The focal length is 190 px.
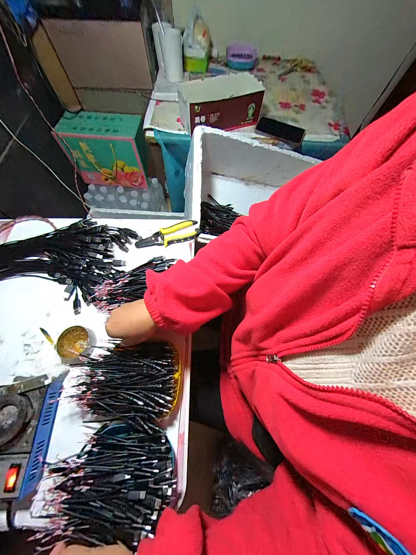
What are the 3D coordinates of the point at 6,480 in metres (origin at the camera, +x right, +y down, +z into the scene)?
(-0.303, 0.304, 0.284)

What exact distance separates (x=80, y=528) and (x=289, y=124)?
108.4 cm

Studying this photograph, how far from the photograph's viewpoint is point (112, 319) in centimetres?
31.0

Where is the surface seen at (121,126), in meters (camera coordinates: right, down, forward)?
(-0.346, -0.605, 0.757)

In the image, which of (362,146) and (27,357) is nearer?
(362,146)

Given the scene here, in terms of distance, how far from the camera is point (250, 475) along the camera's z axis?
578mm

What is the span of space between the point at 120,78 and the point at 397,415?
1085 mm

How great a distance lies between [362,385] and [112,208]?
103.6 centimetres

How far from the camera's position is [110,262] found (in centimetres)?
46.3

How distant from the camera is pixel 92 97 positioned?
0.747 m

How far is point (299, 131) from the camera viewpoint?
0.656 metres

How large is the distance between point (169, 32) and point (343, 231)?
0.856m

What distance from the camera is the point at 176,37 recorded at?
57.7 cm

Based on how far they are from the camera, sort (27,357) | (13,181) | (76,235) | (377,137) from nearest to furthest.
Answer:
(377,137) < (27,357) < (76,235) < (13,181)

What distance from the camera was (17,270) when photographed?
0.451 metres

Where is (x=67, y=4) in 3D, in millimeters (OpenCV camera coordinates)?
(-445, -862, 595)

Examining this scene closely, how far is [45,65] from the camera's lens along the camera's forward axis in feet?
2.255

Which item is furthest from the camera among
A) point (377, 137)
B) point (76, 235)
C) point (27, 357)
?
point (76, 235)

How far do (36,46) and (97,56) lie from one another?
0.224 m

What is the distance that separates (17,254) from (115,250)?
22.9cm

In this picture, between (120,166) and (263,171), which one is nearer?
(263,171)

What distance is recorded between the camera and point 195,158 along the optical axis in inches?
22.21

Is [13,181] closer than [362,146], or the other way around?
[362,146]
